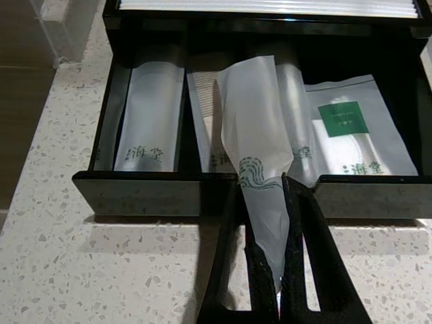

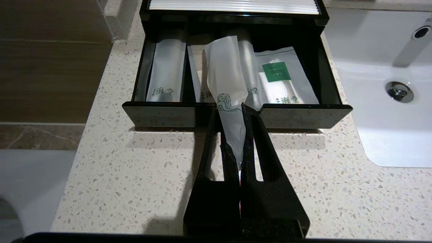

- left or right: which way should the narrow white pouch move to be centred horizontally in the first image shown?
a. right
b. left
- b
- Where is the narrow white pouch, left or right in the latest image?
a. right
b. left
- a
